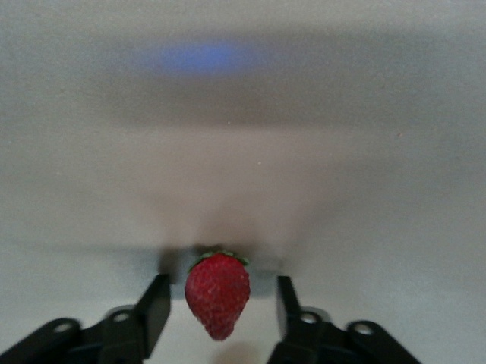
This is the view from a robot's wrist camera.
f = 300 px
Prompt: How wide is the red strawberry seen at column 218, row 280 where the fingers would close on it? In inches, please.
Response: 1.1

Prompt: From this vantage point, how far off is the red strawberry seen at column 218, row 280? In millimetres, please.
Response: 127

